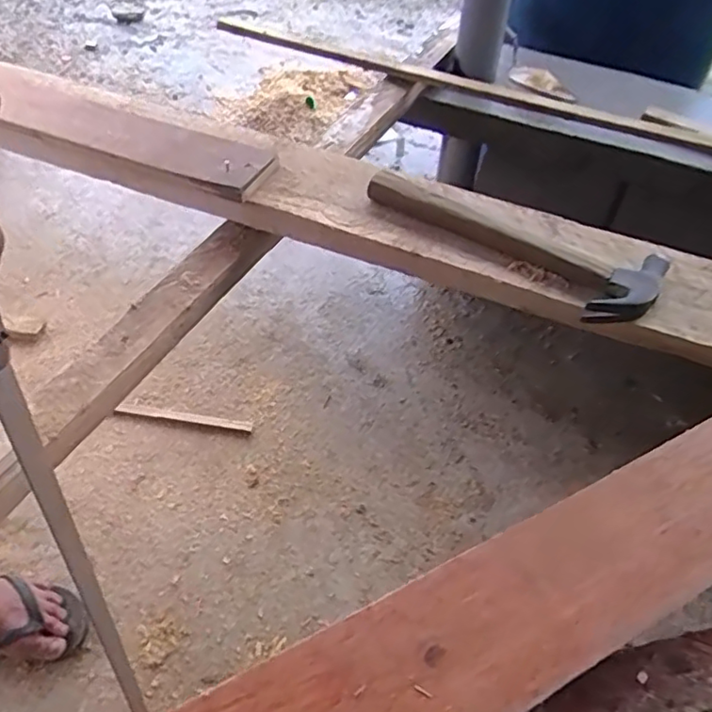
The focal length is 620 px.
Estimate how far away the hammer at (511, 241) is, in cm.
69.8
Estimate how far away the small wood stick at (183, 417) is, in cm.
118.6
